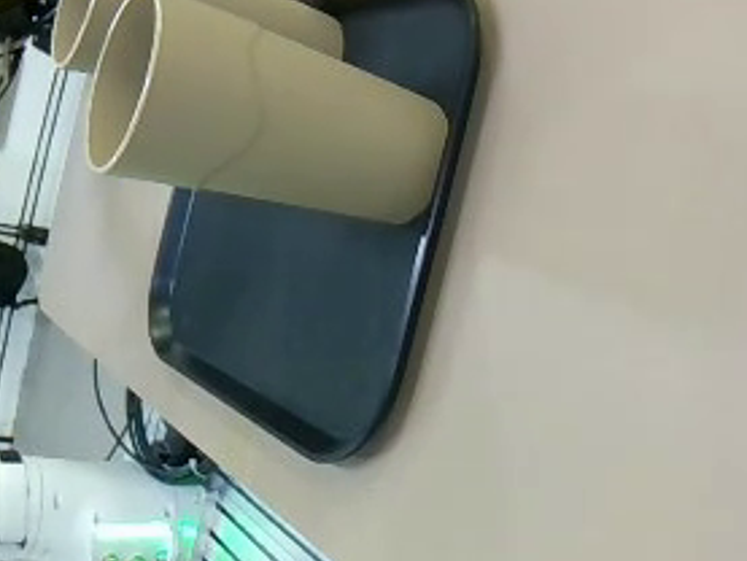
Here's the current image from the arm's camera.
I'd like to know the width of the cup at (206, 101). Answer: Roughly 73mm
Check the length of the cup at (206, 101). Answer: Roughly 168mm
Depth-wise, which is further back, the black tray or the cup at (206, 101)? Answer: The black tray
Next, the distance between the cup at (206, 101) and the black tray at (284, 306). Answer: Roughly 216mm
